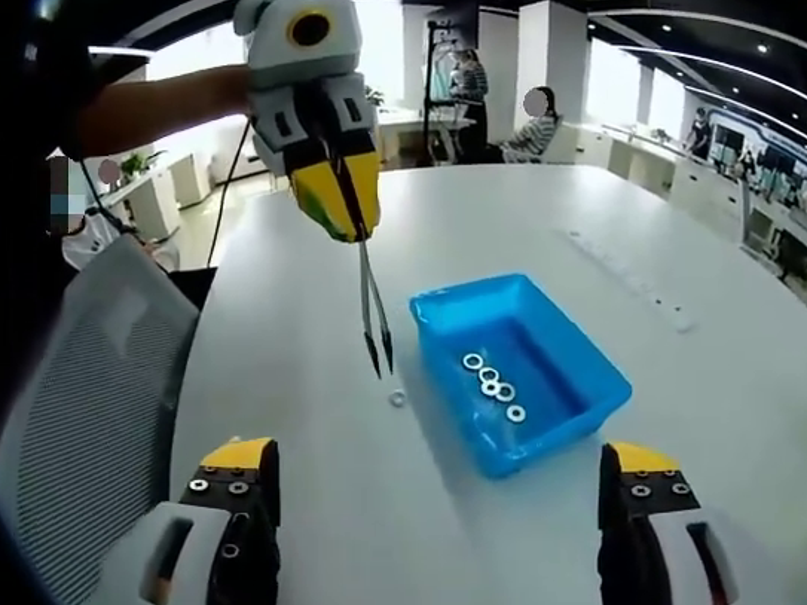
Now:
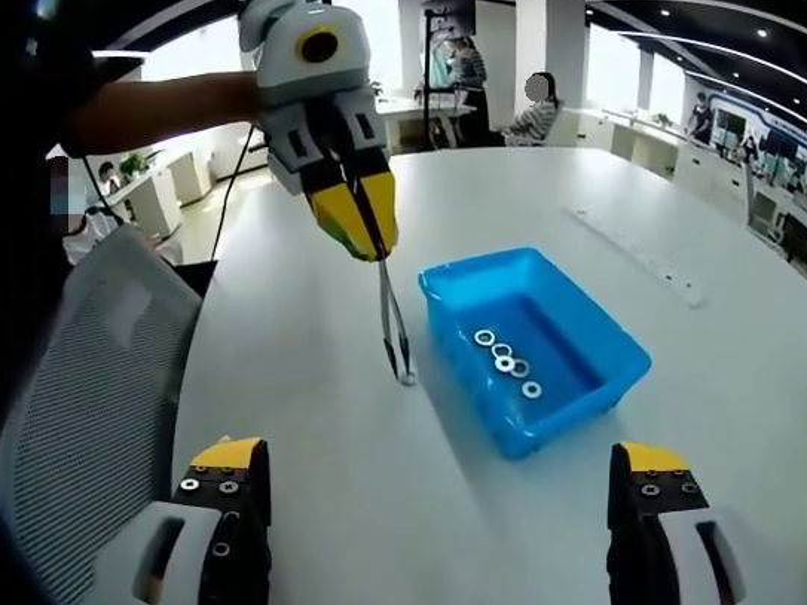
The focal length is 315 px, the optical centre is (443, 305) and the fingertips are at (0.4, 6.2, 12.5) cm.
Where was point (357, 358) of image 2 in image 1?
[348, 372]
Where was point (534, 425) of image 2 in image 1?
[517, 448]
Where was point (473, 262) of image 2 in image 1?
[464, 288]
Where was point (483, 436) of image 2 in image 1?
[468, 456]
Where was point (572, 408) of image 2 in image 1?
[555, 432]
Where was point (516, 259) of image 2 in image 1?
[506, 285]
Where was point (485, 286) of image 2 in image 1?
[475, 310]
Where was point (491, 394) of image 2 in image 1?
[476, 417]
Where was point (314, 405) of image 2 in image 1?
[307, 417]
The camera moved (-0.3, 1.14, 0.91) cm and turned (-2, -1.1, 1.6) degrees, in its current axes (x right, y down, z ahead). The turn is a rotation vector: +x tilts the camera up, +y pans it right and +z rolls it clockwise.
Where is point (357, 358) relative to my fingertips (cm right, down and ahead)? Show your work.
Match in image 1: (348, 372)
Lens distortion: too large to triangulate
Depth ≈ 26.2 cm
Right of the camera ≈ -7.4 cm
Down from the camera ≈ 4.6 cm
From the fingertips = (right, down, depth) − fingertips = (-7.4, 4.6, 26.2) − (0.4, 6.2, 12.5) = (-7.8, -1.6, 13.7) cm
Between the fingers? no
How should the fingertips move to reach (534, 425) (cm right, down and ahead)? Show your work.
Match in image 1: (517, 448)
Lens distortion: small
Without the rotation = (517, 448) rotated by (2, 1.1, -1.6) degrees = (526, 433)
Shift in x = 526 − 534 = -8 px, too small to triangulate
Depth ≈ 15.7 cm
Right of the camera ≈ 4.9 cm
Down from the camera ≈ 6.5 cm
From the fingertips = (right, down, depth) − fingertips = (4.9, 6.5, 15.7) − (0.4, 6.2, 12.5) = (4.5, 0.3, 3.2) cm
Between the fingers? no
